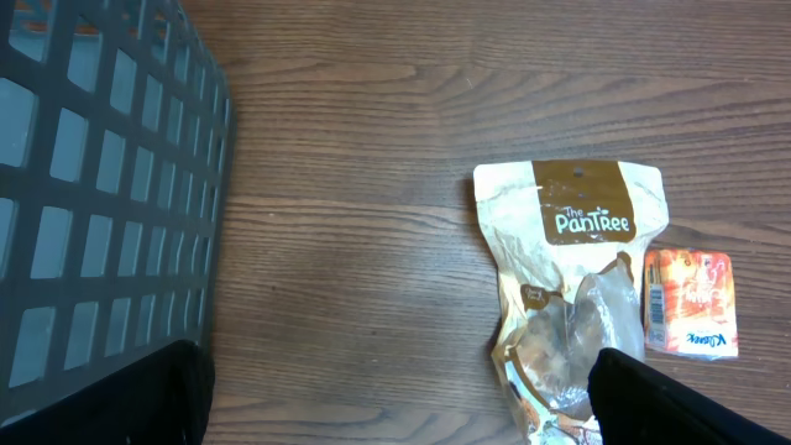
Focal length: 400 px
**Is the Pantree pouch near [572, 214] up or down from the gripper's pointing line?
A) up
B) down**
B) down

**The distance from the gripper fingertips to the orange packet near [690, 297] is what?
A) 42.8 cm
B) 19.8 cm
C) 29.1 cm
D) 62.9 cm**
C) 29.1 cm

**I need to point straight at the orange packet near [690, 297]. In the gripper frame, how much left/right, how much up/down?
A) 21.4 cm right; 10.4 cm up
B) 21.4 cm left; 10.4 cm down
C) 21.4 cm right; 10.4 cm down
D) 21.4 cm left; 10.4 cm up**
C) 21.4 cm right; 10.4 cm down

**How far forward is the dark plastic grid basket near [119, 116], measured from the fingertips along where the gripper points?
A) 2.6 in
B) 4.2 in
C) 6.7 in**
B) 4.2 in

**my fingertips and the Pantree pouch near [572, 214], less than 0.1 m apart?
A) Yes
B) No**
B) No

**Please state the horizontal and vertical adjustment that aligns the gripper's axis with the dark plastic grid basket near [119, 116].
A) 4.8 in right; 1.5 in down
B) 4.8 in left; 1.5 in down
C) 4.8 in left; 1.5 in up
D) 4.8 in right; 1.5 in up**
C) 4.8 in left; 1.5 in up

